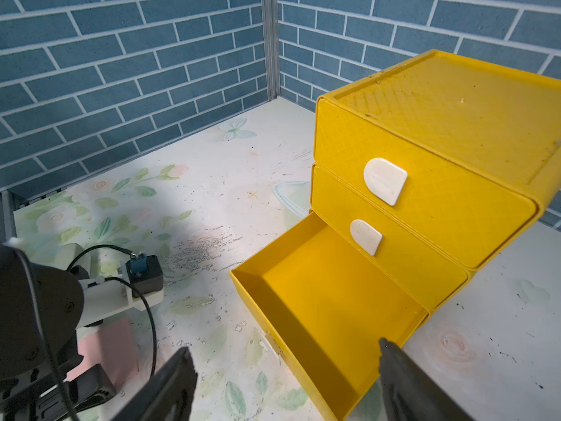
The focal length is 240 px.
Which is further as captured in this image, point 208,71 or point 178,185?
point 208,71

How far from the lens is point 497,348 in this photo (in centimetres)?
28.7

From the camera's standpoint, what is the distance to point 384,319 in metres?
0.306

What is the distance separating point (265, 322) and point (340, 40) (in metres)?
0.628

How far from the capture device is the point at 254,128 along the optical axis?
662 millimetres

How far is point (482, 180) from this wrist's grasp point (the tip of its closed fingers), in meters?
0.160

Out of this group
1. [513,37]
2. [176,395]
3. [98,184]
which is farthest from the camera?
[98,184]

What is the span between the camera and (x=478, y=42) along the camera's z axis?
416 mm

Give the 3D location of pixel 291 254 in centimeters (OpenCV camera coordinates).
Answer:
(1.8, 6.6, 37.5)

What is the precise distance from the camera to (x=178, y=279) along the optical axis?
361 millimetres

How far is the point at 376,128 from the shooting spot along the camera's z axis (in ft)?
0.651

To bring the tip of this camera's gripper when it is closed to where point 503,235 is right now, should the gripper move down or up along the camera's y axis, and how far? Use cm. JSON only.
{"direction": "up", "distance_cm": 3.8}

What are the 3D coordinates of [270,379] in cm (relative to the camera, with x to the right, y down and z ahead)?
(-1.2, 18.5, 27.2)

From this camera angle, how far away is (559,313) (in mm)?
314

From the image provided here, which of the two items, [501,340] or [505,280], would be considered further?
[505,280]

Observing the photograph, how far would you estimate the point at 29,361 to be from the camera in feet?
0.419

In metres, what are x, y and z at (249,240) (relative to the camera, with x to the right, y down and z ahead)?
(-0.053, 0.050, 0.409)

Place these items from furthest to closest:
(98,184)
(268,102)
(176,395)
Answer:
(268,102) > (98,184) > (176,395)

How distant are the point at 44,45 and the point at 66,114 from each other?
116 millimetres

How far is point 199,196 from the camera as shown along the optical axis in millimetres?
485

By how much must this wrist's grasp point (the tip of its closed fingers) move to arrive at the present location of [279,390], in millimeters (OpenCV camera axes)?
(-2, 139, 172)

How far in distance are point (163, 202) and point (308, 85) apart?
53.1cm

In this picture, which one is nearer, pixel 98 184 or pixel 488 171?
pixel 488 171

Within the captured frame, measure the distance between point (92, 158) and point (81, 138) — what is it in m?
0.048

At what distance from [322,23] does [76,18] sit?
1.714 feet

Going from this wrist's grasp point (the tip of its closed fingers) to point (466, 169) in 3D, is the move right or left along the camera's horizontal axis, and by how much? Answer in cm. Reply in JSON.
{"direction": "right", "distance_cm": 12.3}

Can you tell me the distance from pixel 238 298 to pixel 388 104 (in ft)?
0.951
